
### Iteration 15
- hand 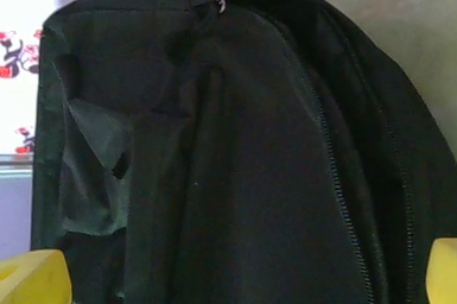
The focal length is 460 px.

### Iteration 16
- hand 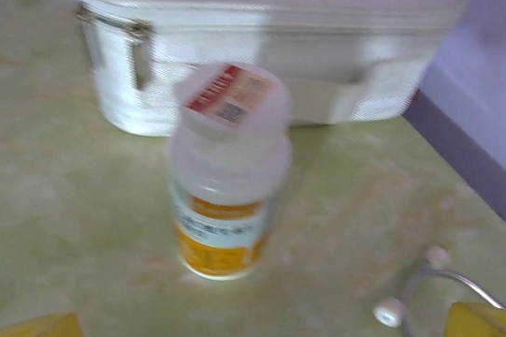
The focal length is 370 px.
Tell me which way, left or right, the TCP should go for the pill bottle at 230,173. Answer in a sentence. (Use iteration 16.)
I'm going with left.
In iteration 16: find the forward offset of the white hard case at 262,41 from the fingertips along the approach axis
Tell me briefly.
Approximately 15.1 cm.
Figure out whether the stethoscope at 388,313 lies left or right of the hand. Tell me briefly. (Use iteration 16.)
Right.
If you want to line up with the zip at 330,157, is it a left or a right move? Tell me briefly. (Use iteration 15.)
Looks like right.
